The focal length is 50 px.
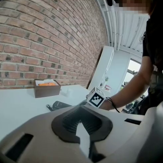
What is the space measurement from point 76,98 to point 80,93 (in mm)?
125

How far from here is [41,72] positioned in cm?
37.3

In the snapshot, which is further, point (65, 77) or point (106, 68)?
point (106, 68)

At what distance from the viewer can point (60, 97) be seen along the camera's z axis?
0.41 meters

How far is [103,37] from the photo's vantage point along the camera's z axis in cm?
110.7

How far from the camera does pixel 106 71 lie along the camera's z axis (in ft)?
4.49

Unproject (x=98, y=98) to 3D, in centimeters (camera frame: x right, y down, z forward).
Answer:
(7.7, 7.6, 21.4)

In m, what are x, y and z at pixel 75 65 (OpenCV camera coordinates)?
(-0.088, -0.239, 0.723)

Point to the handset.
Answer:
(60, 104)

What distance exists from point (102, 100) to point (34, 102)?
0.40 m

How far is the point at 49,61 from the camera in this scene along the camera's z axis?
39.4 cm

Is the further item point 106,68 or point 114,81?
point 114,81

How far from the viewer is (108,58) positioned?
1.17 meters

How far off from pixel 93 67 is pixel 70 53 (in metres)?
0.87

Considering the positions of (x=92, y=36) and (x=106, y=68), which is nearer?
(x=92, y=36)

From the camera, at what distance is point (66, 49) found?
48.2 cm

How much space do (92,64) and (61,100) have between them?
1068 mm

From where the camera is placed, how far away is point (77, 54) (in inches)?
25.59
